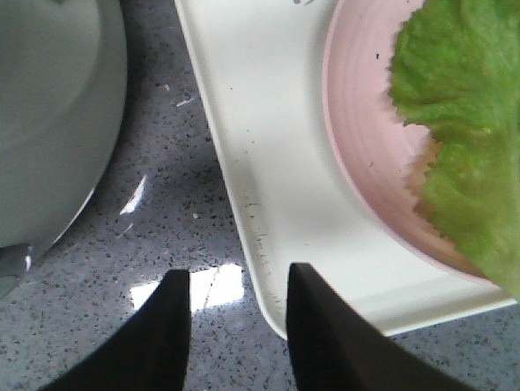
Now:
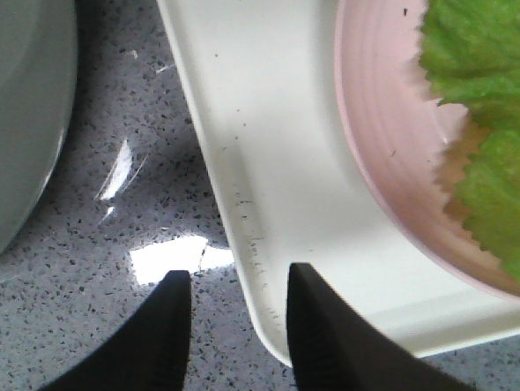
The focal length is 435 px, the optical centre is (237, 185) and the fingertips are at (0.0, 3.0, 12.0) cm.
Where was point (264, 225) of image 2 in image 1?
[268, 224]
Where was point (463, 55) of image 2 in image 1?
[422, 88]
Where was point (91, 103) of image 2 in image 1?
[130, 125]
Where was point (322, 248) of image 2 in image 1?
[316, 242]
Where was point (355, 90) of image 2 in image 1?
[339, 114]
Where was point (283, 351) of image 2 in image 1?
[284, 330]
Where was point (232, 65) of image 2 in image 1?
[243, 96]
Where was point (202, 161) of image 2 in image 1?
[218, 171]
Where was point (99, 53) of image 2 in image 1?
[139, 86]
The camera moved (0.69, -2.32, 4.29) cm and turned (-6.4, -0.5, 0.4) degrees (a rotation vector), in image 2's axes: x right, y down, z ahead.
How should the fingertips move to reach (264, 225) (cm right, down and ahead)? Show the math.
Same point in image 1: (268, 224)
Lens distortion: small
Without the rotation = (268, 224) rotated by (6.4, 0.5, -0.4) degrees = (272, 175)
Parallax in y = 175 - 225 = -50 px
Pixels from centre = 175 - 185 = -10 px
Depth = (focal length * move down - pixels from centre * move ahead) / parallax = (435 * (-2.32) - (-10) * 4.29) / (-50) = (-1009.2 - (-42.9)) / (-50) = -966.3 / (-50) = 19.3 cm
Right of the camera = (x - centre x) * depth / focal length = (264 - 237) * 19.3 / 435 = 1.2 cm
Down from the camera = (y - centre y) * depth / focal length = (225 - 185) * 19.3 / 435 = 1.8 cm
From the fingertips = (right, down, depth) - fingertips = (1.2, 1.8, 19.3) - (0.0, 3.0, 12.0) = (1.2, -1.2, 7.3) cm
Between the fingers? no
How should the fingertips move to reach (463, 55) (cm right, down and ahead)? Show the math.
Same point in image 1: (422, 88)
Lens distortion: small
Without the rotation = (422, 88) rotated by (6.4, 0.5, -0.4) degrees = (432, 34)
Parallax in x = 432 - 463 = -31 px
Pixels from centre = 432 - 237 = 195 px
Depth = (focal length * move right - pixels from centre * move ahead) / parallax = (435 * 0.69 - 195 * 4.29) / (-31) = (300.15 - 836.55) / (-31) = -536.4 / (-31) = 17.3 cm
Right of the camera = (x - centre x) * depth / focal length = (463 - 237) * 17.3 / 435 = 9.0 cm
Down from the camera = (y - centre y) * depth / focal length = (55 - 185) * 17.3 / 435 = -5.2 cm
From the fingertips = (right, down, depth) - fingertips = (9.0, -5.2, 17.3) - (0.0, 3.0, 12.0) = (9.0, -8.2, 5.3) cm
Between the fingers? no
